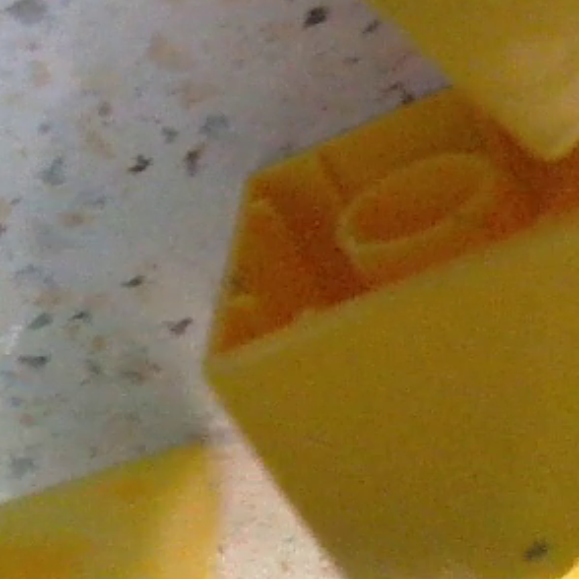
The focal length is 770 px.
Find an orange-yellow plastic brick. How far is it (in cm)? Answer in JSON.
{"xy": [457, 390], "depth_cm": 5.3}
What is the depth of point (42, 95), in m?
0.07
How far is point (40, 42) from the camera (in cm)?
6.9
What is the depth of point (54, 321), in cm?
8.2
